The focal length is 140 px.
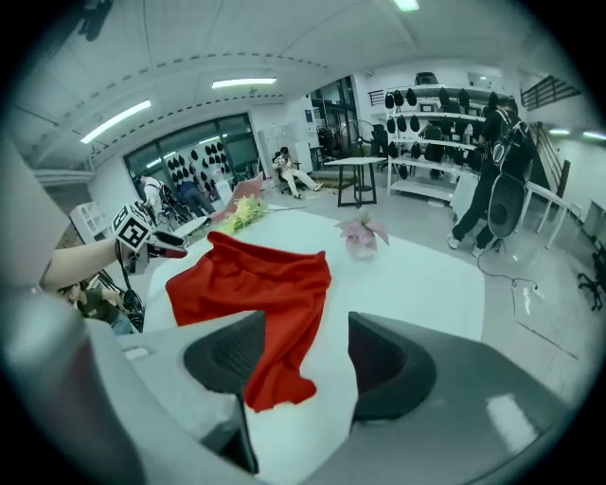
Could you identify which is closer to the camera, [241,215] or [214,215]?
[241,215]

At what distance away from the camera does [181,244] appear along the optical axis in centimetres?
35.5

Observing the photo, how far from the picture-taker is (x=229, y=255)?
32.3cm

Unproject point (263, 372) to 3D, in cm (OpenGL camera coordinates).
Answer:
(-4.7, -16.0, -13.8)

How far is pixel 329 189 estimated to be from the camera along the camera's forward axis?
329.3 cm

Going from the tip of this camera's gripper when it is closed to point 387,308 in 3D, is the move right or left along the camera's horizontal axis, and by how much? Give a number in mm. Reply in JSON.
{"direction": "right", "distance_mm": 136}

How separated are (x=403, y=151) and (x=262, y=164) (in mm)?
3825

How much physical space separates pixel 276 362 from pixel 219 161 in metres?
4.637

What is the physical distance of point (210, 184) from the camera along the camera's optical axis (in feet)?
11.341

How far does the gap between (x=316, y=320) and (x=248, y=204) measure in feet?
1.546

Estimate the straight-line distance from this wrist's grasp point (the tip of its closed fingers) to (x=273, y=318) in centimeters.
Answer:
11.4

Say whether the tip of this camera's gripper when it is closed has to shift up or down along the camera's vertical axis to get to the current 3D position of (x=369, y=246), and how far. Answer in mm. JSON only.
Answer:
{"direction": "up", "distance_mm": 47}

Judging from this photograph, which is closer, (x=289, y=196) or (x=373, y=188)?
(x=373, y=188)

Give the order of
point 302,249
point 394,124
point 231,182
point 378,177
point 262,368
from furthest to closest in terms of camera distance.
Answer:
point 231,182 > point 378,177 > point 394,124 > point 302,249 > point 262,368

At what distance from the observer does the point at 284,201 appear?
10.866 ft

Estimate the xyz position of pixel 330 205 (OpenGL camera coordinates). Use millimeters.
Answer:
(538, 712, -2605)

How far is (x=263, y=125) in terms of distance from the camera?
337.9 cm

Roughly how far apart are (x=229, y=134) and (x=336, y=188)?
3.383 metres

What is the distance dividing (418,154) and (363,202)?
119.2 centimetres

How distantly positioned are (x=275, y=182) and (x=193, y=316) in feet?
13.465

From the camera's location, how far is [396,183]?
2.396 metres

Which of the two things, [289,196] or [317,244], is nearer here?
[317,244]

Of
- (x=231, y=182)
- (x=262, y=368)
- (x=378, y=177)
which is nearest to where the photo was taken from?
(x=262, y=368)

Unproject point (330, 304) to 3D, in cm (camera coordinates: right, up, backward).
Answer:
(4.6, -9.9, -21.8)

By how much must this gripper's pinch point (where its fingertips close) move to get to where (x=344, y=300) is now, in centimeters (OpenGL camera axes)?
(7.5, -4.0, -11.1)

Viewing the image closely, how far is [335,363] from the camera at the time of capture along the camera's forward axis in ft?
0.486

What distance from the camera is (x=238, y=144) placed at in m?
3.487
